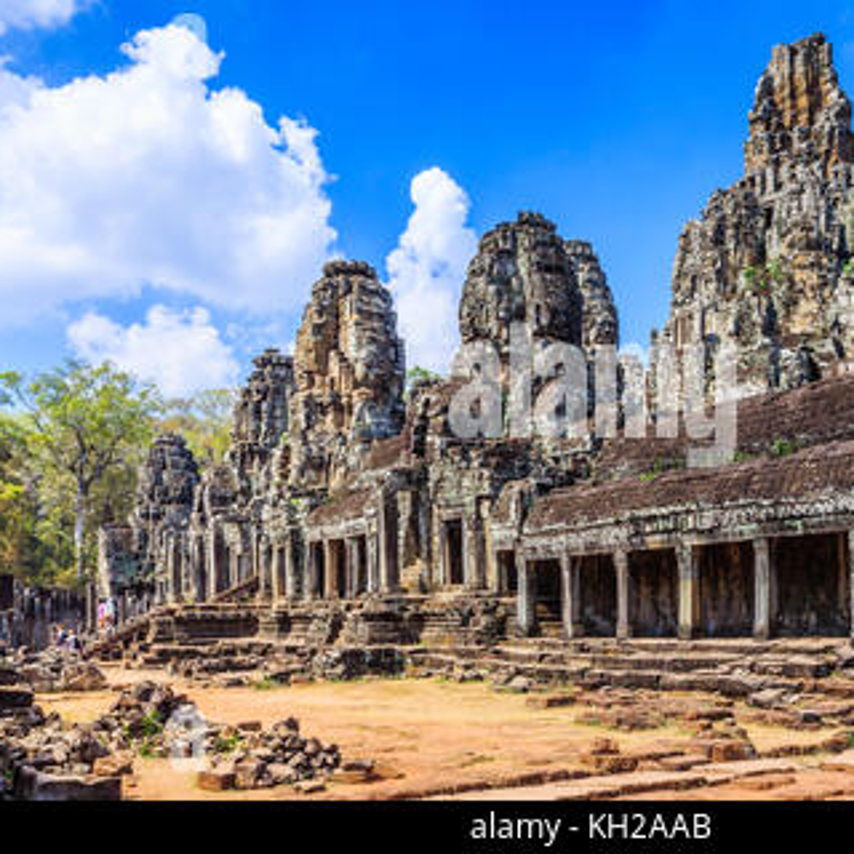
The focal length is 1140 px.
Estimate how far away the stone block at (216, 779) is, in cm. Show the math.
Edge pixels: (196, 779), (237, 777)
True span: about 34.8 cm
Span in the image = sqrt((237 - 196)^2 + (779 - 777)^2) = 41 px
Depth = focal length * true span / span in the image = 1140 * 34.8 / 41 = 967.6 cm
